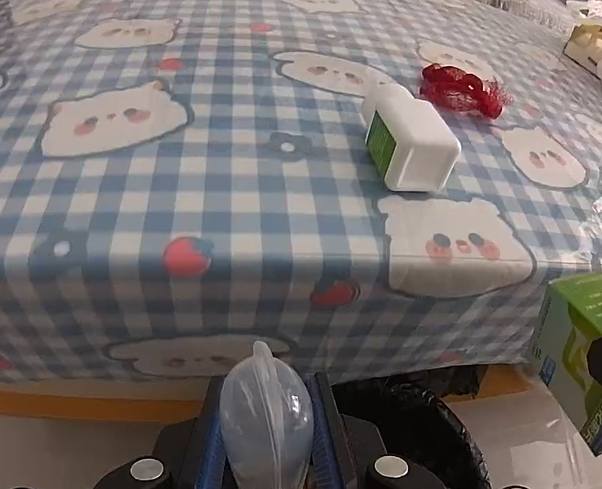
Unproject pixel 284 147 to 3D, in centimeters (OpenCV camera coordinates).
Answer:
(-0.9, -6.0, 25.8)

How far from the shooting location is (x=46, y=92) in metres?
0.274

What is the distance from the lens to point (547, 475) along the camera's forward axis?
1.940ft

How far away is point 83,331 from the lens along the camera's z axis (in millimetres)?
224

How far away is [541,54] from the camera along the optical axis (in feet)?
1.736

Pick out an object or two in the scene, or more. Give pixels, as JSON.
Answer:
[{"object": "clear plastic spoon", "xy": [267, 423]}]

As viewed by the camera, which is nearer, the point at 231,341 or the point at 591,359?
the point at 591,359

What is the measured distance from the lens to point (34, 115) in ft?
0.834

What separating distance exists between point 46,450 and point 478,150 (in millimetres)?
668

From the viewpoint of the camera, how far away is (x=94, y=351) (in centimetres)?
24.7

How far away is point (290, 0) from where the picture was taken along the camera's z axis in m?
0.448

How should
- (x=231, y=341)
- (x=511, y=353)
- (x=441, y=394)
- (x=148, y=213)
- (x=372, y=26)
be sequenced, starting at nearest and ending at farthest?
(x=148, y=213) → (x=231, y=341) → (x=511, y=353) → (x=372, y=26) → (x=441, y=394)

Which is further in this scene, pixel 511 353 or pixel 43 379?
pixel 511 353

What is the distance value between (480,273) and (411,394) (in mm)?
196

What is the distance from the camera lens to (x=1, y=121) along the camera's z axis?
0.812ft

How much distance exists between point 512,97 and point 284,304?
0.333 m

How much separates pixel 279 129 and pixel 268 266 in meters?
0.108

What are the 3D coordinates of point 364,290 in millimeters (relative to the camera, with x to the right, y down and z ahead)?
(34, 24, 224)
